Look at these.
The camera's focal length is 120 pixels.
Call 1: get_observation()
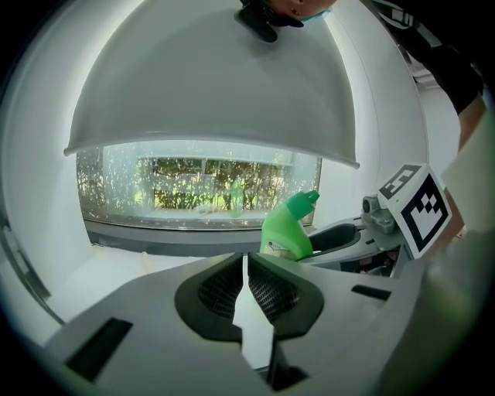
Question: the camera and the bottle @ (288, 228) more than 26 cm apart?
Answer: no

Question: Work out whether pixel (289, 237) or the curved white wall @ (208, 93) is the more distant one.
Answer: the curved white wall @ (208, 93)

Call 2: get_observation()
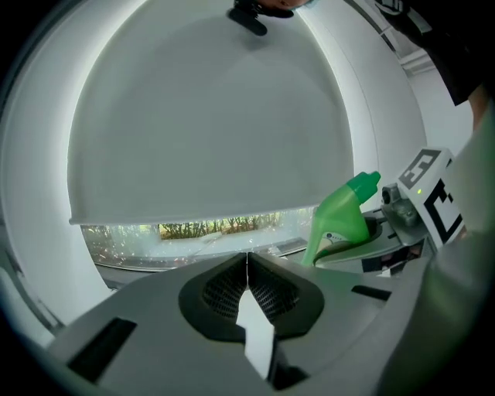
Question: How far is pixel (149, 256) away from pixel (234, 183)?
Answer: 52.2 cm

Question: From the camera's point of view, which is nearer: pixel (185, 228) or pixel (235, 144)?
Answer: pixel (235, 144)

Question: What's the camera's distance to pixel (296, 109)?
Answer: 21.0 cm

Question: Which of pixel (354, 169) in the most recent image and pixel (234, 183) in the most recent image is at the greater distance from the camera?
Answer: pixel (354, 169) in the most recent image

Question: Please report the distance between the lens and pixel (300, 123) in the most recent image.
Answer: 21.6 cm

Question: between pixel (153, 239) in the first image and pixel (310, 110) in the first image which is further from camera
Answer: pixel (153, 239) in the first image

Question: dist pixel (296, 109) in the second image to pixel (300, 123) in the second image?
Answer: 3.4 cm

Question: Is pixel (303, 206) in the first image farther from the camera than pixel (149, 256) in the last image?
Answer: no

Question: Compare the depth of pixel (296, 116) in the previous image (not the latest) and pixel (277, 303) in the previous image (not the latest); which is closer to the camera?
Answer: pixel (277, 303) in the previous image (not the latest)

